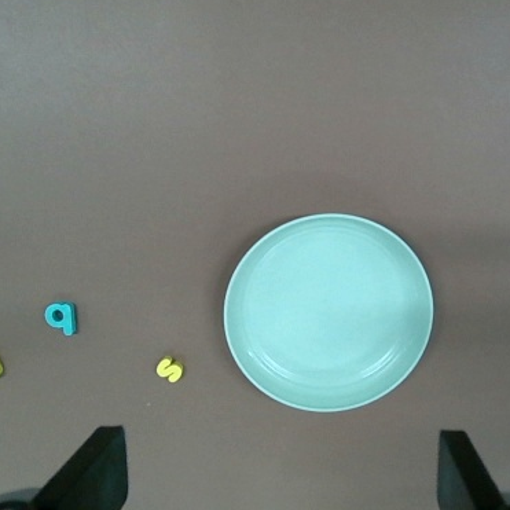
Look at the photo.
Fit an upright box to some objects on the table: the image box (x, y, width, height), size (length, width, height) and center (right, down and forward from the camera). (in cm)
1. turquoise plate: [224, 214, 209, 198]; [19.5, 19.2, 1.9]; [7.2, 5.8, 51.5] cm

